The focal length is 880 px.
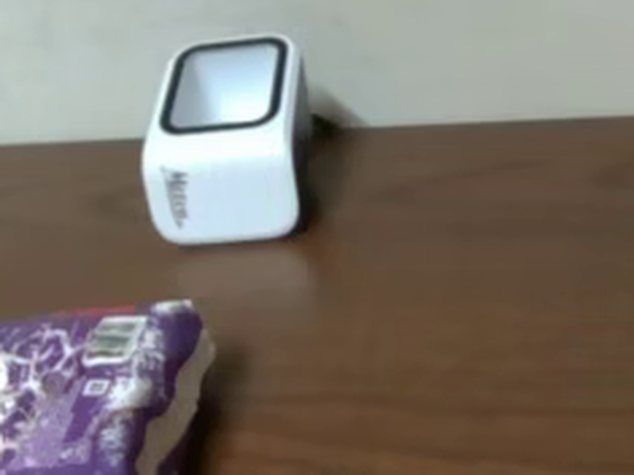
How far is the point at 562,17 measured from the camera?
561 millimetres

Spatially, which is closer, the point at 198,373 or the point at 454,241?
the point at 198,373

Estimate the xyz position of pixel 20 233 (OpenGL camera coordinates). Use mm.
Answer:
(-191, 2, -584)

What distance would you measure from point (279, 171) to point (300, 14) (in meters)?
0.167

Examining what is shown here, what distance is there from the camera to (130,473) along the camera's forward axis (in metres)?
0.293

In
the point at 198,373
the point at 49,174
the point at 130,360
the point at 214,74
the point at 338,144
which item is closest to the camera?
the point at 130,360

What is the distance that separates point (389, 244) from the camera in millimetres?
489

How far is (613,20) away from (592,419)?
1.023 ft

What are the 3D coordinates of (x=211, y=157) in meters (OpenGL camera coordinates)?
(-0.057, 0.044, -0.493)

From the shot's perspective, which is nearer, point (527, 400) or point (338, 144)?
point (527, 400)

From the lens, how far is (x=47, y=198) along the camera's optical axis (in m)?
0.625

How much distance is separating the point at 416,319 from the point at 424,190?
0.454ft

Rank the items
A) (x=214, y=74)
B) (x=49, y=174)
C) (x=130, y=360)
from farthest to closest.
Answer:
(x=49, y=174) → (x=214, y=74) → (x=130, y=360)

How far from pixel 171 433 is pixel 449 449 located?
0.353ft

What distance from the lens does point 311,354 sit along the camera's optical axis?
41.4 centimetres

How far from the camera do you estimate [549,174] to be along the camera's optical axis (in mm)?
531

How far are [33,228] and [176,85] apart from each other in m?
0.140

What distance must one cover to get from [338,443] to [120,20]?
0.405m

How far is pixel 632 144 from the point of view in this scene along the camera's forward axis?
0.545 m

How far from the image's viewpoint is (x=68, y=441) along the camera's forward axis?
30.0 cm

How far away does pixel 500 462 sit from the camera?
1.089 ft

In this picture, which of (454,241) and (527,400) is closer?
(527,400)

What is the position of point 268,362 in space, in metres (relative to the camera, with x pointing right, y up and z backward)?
(-0.022, -0.059, -0.416)
